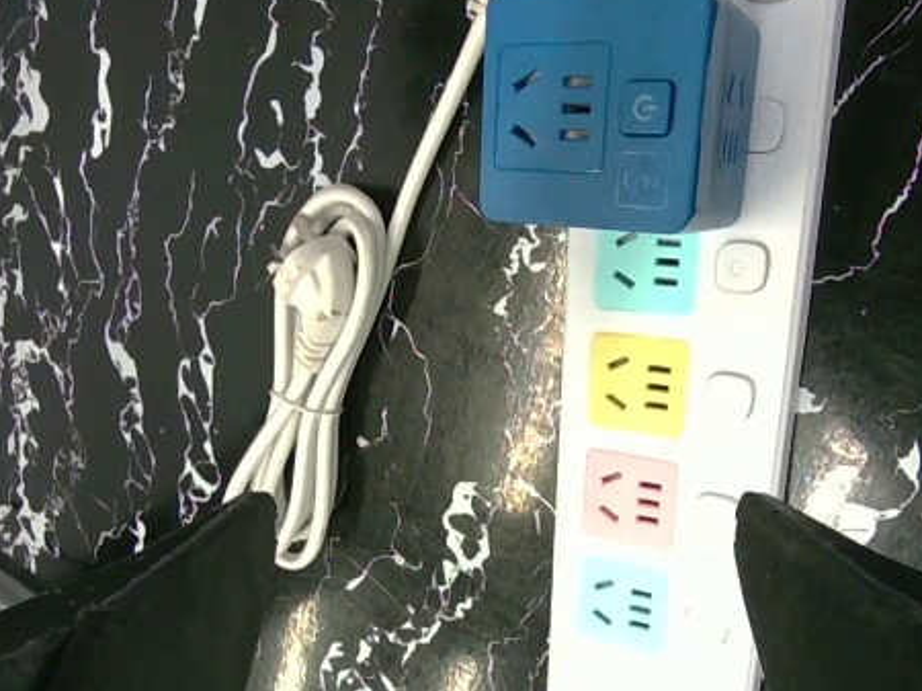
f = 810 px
If the photo were rotated a quarter turn counterclockwise, would the blue plug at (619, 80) end up nearer the top or bottom? Answer: top
Suppose the blue plug and the long white plastic power strip were shifted, keeping their distances from the camera, so it looked straight through both. Which would be in front, the blue plug or the long white plastic power strip? Answer: the blue plug
After a quarter turn clockwise of the image, which of the blue plug or the long white plastic power strip lies closer to the left edge? Answer: the long white plastic power strip
Using a heat-style depth colormap where near is light and far is dark, would the blue plug or the long white plastic power strip be the darker patch? Answer the long white plastic power strip or the blue plug. Answer: the long white plastic power strip
If the image were rotated a full 360 degrees, which side would the blue plug be on, right or left? Answer: right
